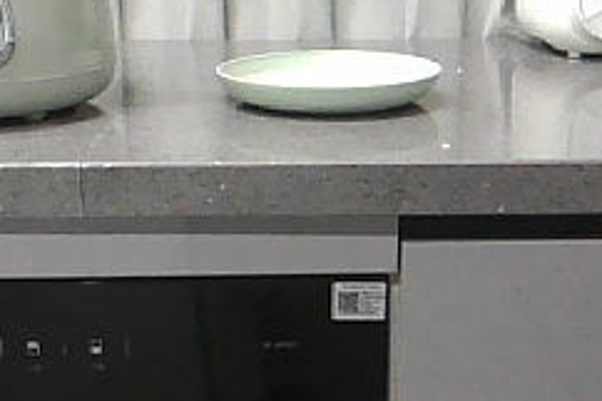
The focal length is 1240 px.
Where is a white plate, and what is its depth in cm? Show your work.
Location: (369, 93)
Edge pixels: (222, 82), (434, 82)
Size in pixels = 434 - 222 = 212 px
Real size ≈ 17.7 cm
Depth = focal length · real size / size in pixels = 1240 · 17.7 / 212 = 103.5 cm
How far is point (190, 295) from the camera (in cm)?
92.1
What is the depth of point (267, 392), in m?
0.951
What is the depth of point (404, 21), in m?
1.477
